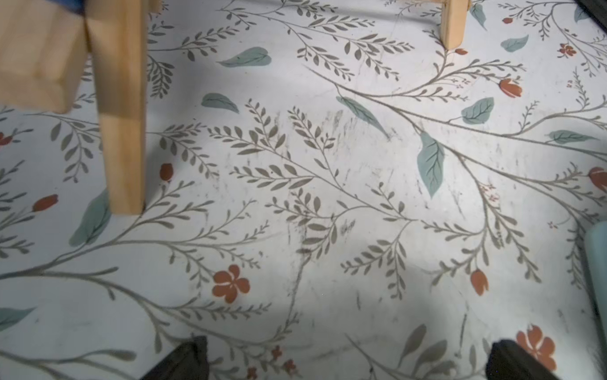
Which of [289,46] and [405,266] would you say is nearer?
[405,266]

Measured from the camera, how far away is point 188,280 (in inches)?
5.13

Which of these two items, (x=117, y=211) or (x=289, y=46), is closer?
(x=117, y=211)

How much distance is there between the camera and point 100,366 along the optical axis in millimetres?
117

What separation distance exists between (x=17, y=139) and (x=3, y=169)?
0.052 feet

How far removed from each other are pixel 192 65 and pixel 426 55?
15.2 centimetres

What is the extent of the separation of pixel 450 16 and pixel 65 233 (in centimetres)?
23.5

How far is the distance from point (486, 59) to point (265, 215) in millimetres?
182

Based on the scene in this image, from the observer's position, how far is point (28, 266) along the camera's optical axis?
136 millimetres

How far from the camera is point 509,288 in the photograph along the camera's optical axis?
0.399 feet

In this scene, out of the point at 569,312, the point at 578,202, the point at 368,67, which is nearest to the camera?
the point at 569,312

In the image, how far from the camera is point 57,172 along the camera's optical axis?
6.17 inches

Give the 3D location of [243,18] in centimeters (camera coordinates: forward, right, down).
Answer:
(21.5, -4.0, -11.2)

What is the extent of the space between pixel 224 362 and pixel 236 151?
3.55 inches

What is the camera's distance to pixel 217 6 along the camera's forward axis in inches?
8.70

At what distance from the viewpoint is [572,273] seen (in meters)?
0.12

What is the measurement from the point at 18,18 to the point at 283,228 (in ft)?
0.32

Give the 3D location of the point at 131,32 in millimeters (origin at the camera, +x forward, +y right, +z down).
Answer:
(88, -46, -40)

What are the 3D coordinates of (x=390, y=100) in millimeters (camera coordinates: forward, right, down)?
(177, 54, -51)

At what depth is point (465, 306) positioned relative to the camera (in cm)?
11.9

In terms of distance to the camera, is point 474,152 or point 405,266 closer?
point 405,266

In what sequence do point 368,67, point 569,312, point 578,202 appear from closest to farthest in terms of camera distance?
point 569,312, point 578,202, point 368,67

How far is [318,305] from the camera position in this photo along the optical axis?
12.3 centimetres
